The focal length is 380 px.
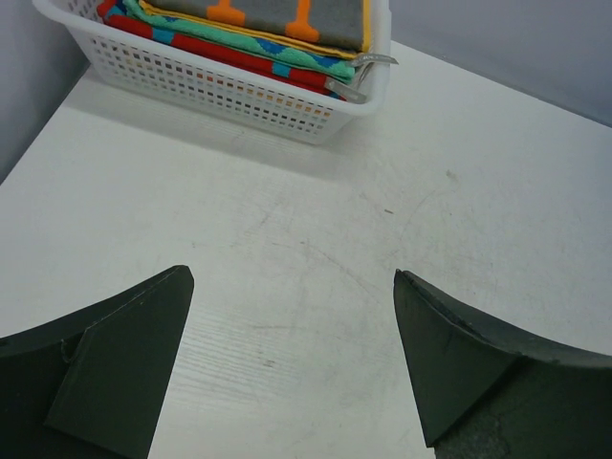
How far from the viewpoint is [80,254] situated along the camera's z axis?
338 mm

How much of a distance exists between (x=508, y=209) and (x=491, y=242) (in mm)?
68

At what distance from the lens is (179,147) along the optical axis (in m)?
0.417

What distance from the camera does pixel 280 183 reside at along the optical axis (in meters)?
0.432

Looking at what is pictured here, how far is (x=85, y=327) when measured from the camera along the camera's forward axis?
0.085 m

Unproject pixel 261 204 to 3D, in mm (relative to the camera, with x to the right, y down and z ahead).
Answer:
(-46, -32, 412)

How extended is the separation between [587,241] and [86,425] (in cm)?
63.5

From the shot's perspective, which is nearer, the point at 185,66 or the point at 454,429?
the point at 454,429

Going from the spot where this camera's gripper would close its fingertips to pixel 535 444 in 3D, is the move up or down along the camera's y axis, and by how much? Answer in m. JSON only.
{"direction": "down", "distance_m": 0.018}

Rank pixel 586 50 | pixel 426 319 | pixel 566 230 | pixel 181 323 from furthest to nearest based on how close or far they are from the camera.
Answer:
pixel 586 50
pixel 566 230
pixel 181 323
pixel 426 319

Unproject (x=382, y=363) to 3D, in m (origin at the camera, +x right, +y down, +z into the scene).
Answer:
(0.076, 0.127, 0.367)

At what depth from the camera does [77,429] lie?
78mm

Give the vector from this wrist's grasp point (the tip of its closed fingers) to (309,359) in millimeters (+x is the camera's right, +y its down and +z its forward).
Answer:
(10, 100, 202)

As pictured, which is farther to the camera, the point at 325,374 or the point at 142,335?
the point at 325,374

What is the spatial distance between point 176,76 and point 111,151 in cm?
10.4

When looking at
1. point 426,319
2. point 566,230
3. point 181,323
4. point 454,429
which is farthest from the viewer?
point 566,230

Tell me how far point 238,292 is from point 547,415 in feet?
1.061

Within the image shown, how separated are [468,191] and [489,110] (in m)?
0.190

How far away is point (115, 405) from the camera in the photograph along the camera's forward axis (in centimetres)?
9.2

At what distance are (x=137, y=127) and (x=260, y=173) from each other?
145mm

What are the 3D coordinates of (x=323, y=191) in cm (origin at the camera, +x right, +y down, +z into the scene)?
(2.3, -4.9, 44.2)

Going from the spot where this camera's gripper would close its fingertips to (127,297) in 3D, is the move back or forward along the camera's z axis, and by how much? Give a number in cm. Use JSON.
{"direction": "back", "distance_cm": 4.2}

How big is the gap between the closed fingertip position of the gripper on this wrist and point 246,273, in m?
0.230

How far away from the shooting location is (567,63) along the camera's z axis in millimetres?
654

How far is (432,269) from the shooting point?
434 mm

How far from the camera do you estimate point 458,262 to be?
0.449 metres

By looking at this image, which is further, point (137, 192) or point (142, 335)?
point (137, 192)
